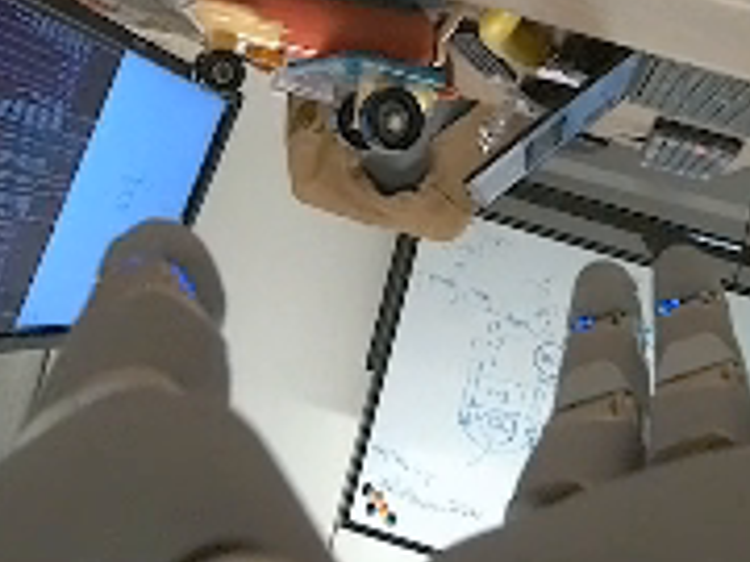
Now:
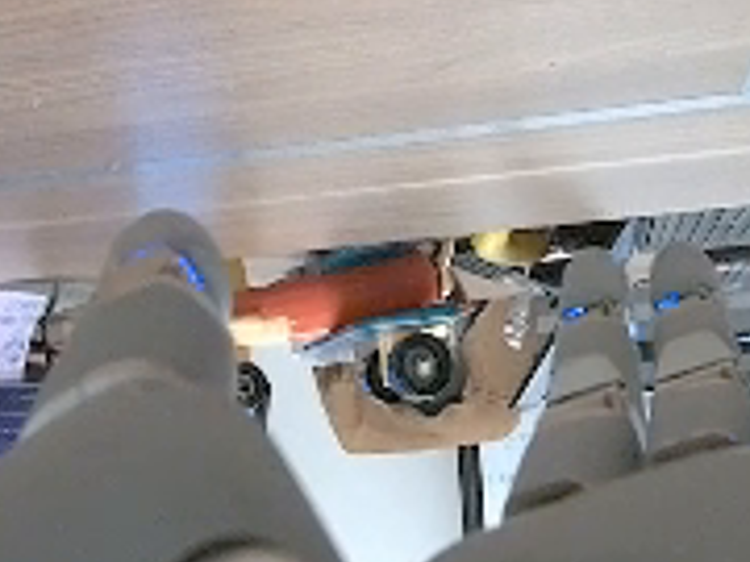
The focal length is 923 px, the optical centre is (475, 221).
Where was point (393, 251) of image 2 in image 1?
[401, 1]
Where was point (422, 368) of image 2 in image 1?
[393, 122]
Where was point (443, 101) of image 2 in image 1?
out of view
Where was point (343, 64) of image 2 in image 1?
out of view
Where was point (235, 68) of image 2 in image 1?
out of view
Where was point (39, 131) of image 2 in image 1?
out of view
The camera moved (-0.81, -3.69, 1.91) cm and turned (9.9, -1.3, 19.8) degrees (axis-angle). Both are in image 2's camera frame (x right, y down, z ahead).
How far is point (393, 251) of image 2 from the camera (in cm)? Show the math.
In image 1: (401, 1)
Lens distortion: small, but non-square pixels can throw off triangulation
Depth: about 90.8 cm
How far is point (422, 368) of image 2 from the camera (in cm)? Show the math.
In image 1: (393, 122)
Lens distortion: small, but non-square pixels can throw off triangulation
Depth: about 89.9 cm
